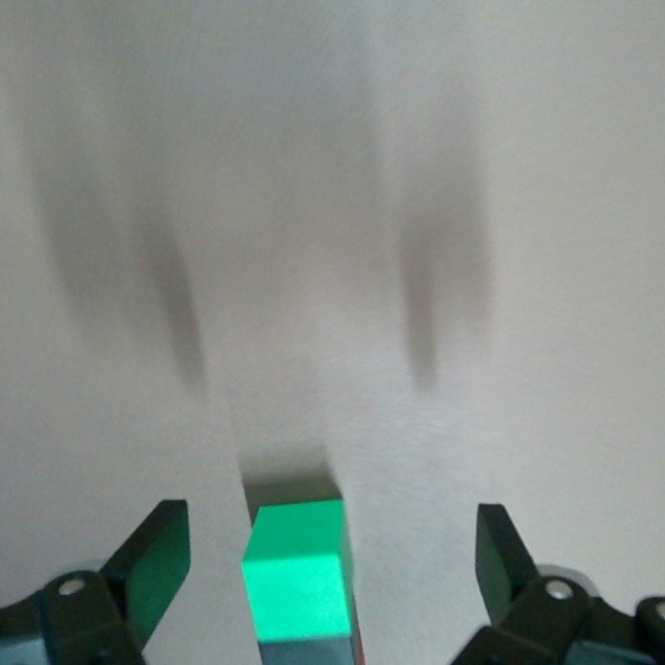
> Still short of the green cube @ [294, 572] after the jaws advance 40 mm straight ahead?
nope
> alignment move for the green cube @ [294, 572]? Answer in a sentence.
Shift 15 mm to the left and 20 mm down.
